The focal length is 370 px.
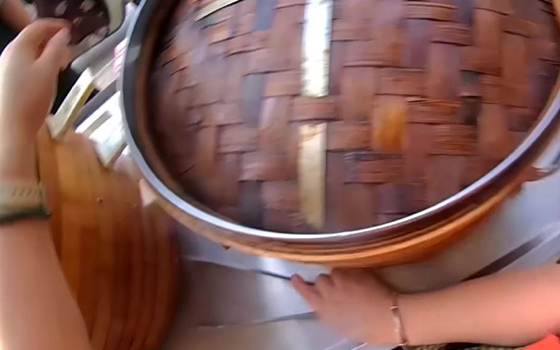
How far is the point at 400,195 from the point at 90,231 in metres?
0.359

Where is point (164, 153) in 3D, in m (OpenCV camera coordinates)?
(-0.104, -0.019, 0.323)

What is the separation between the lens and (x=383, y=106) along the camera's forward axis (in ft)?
0.781

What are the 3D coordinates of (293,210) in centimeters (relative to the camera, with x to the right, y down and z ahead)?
(0.9, 2.5, 25.9)

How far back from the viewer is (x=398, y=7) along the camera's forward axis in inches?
9.50

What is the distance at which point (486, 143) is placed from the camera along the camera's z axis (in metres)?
0.219

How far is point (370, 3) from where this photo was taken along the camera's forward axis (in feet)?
0.813

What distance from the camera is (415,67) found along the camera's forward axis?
0.234m

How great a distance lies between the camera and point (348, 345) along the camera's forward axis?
43.7cm

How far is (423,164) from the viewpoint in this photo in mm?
229

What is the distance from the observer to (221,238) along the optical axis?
0.822ft

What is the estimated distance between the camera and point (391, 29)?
0.790 feet

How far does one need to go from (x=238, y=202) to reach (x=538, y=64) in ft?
0.818

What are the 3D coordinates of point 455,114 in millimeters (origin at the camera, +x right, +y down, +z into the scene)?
(116, -42, 226)
